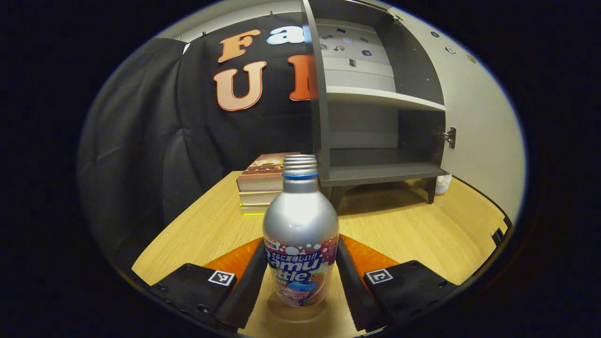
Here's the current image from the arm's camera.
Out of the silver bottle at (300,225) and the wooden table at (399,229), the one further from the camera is the wooden table.
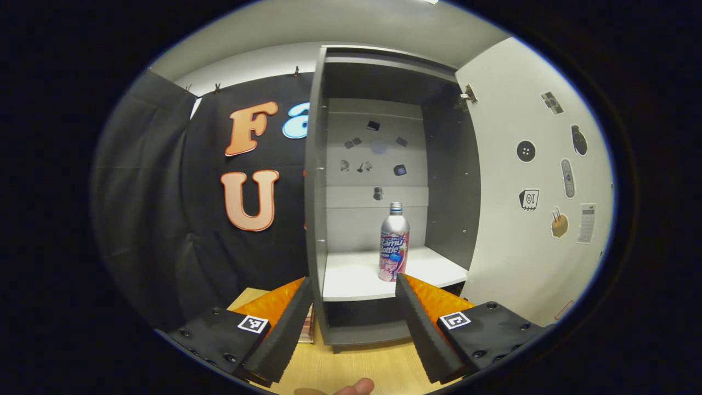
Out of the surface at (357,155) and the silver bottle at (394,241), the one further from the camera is the surface at (357,155).
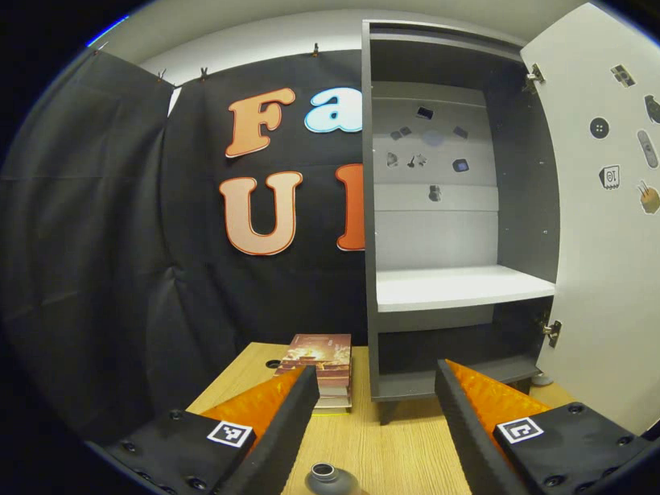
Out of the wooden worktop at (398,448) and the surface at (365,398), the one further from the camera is the surface at (365,398).
